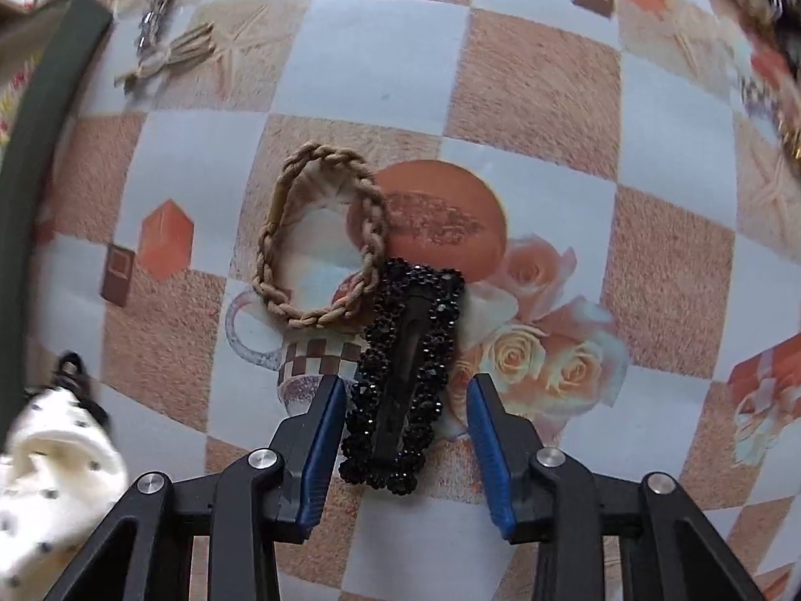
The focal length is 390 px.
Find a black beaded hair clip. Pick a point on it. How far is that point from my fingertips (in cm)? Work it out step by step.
Where the fingertips would meet: at (407, 396), depth: about 12.9 cm
Black beaded hair clip: at (401, 377), depth: about 12.1 cm
Ahead = object depth - fingertip depth = 12.1 - 12.9 = -0.8 cm
Right of the fingertips: about -0.2 cm
Down from the fingertips: about -0.9 cm
Total distance = sqrt(ahead^2 + right^2 + down^2) = sqrt((-0.8)^2 + (-0.2)^2 + (-0.9)^2) = 1.2 cm
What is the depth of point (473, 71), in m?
0.12
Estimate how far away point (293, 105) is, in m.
0.13
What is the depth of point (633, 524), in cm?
6.1
